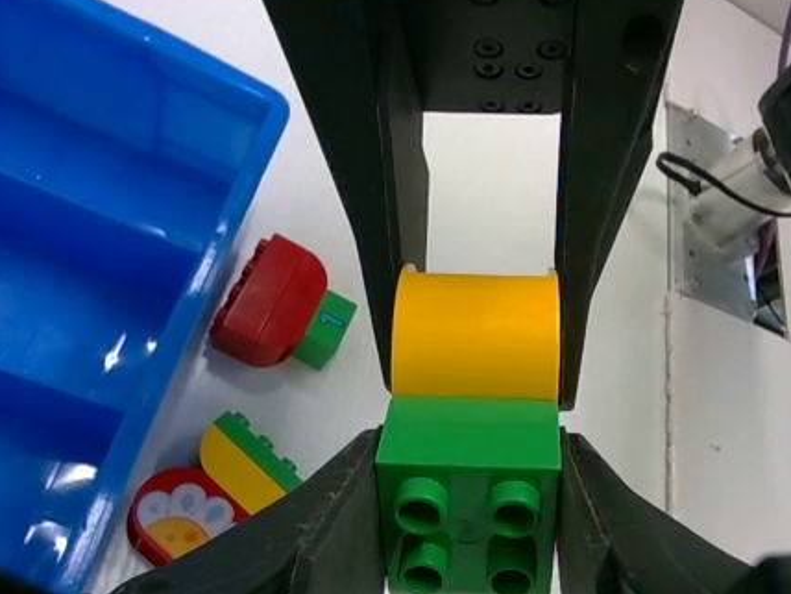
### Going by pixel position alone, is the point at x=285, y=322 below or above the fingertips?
The point at x=285, y=322 appears above the fingertips in the picture.

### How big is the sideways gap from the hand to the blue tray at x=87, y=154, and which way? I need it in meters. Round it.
Relative to the jaws, the side-to-side position of the blue tray at x=87, y=154 is 0.21 meters to the left.

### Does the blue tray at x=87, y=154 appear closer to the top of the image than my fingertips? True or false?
True.

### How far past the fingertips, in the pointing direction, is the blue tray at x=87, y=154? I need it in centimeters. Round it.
The blue tray at x=87, y=154 lies ahead of the gripper tips, along the gripper axis, by 25 centimeters.

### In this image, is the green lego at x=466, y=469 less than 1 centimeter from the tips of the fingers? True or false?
false

